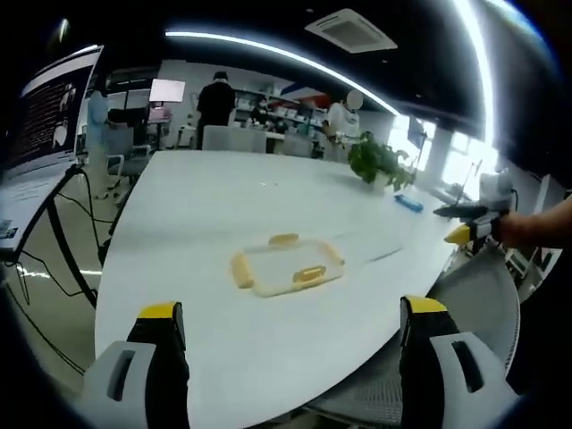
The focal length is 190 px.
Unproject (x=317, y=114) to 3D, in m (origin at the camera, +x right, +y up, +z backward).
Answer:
(0.727, 2.756, -4.747)

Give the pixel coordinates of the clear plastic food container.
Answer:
[284,265]

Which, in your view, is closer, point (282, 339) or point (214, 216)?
point (282, 339)

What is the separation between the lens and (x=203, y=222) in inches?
15.03

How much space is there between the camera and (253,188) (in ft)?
2.04

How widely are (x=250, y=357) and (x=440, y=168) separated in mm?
5308

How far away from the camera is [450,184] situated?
3.40 metres

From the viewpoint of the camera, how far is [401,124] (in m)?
4.52

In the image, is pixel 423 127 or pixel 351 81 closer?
pixel 423 127

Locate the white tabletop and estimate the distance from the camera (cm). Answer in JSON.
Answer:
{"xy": [268, 197], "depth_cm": 57.8}

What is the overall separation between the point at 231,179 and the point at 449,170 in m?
5.04

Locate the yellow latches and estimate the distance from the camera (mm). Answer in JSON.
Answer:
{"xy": [309, 273], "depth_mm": 280}

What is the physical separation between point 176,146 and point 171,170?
281.4 cm

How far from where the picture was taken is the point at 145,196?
41.1 centimetres

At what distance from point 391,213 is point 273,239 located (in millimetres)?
586

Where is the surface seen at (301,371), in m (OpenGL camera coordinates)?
(0.011, -0.181, -0.161)

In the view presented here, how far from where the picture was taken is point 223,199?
1.641ft

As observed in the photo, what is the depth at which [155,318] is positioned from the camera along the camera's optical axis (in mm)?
68

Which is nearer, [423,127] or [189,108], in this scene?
[423,127]

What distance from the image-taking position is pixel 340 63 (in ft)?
10.71
